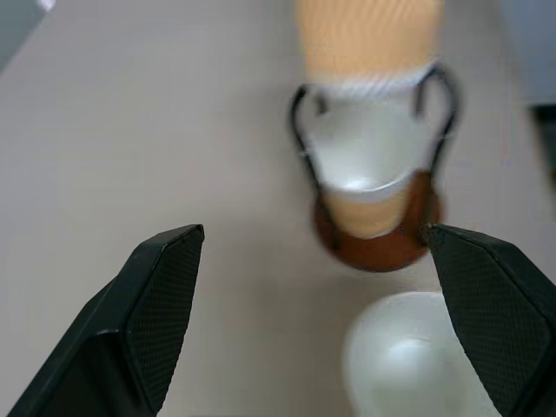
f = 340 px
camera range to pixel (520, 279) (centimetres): 6.6
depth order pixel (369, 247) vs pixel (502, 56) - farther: pixel (502, 56)
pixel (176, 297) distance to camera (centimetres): 8.1
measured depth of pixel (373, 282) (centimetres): 26.7
